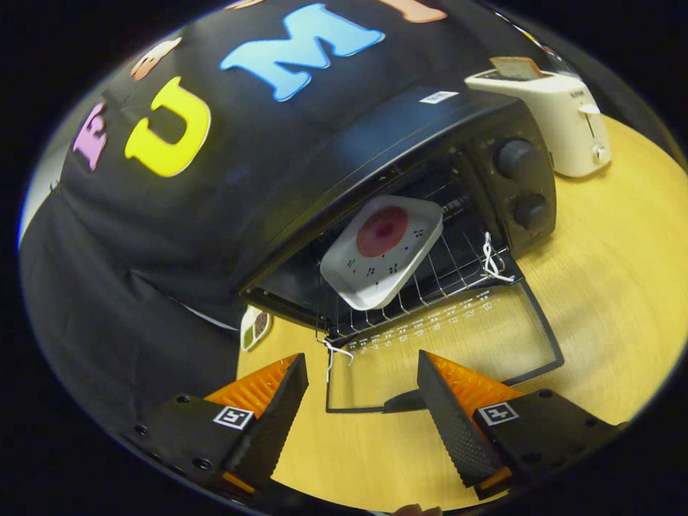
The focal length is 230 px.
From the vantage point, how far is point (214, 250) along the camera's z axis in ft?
2.070

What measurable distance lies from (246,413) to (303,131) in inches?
22.21

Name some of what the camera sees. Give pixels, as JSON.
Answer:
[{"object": "small sticker", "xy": [255, 326]}, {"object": "white pop-up toaster", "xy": [555, 117]}, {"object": "black toaster oven", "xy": [401, 154]}, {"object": "white square plate", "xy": [381, 251]}, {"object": "wire rack", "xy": [451, 268]}, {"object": "table", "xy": [616, 287]}]

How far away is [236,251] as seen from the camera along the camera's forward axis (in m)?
0.641

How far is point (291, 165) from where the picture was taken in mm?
504

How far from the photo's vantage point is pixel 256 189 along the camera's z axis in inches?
20.98

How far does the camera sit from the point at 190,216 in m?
0.548

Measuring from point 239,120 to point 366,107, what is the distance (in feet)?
0.996

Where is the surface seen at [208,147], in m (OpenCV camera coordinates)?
(-0.351, -0.318, 0.437)

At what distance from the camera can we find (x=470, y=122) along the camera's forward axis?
0.299ft

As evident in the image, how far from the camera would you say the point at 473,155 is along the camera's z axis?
0.110m

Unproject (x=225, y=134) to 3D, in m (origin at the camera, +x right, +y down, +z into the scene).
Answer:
(-0.298, -0.344, 0.426)

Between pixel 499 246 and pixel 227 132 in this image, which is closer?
pixel 499 246

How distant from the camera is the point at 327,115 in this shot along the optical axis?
431 millimetres

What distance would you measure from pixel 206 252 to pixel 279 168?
0.373m

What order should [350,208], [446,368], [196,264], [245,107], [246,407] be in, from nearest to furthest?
[246,407] → [446,368] → [350,208] → [245,107] → [196,264]

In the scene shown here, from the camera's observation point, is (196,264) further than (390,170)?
Yes

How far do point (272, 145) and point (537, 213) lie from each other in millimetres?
537
